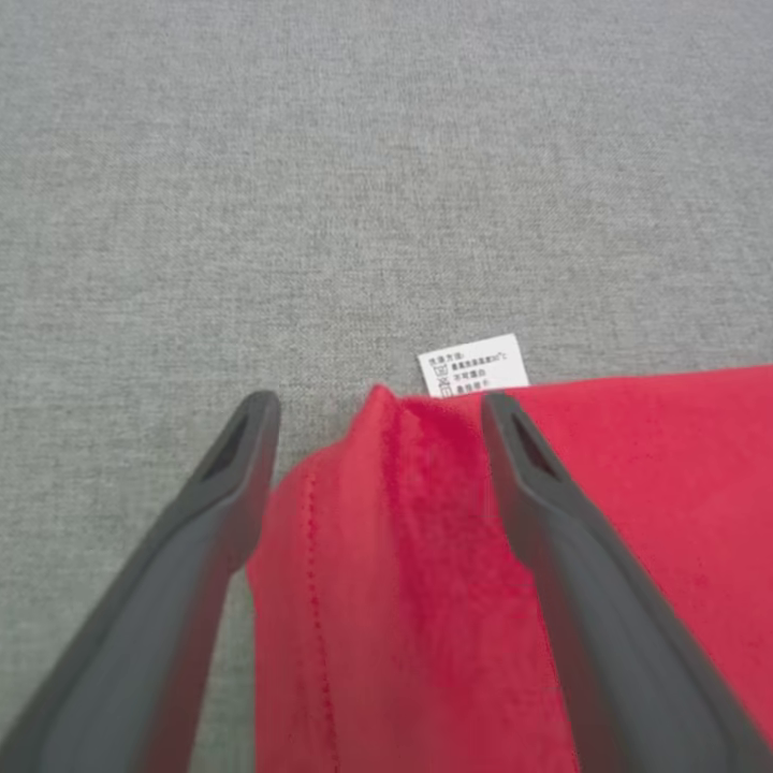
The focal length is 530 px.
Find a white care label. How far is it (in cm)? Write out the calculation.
Pixel: (472, 365)
Opposite edges: (424, 380), (522, 357)
Size in pixels = sqrt((522 - 424)^2 + (380 - 357)^2) = 101 px
True size: about 2.7 cm
Depth = focal length * true size / size in pixels = 530 * 2.7 / 101 = 14.2 cm
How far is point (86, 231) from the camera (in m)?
0.144
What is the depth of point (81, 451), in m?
0.122
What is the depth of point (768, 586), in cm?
11.9
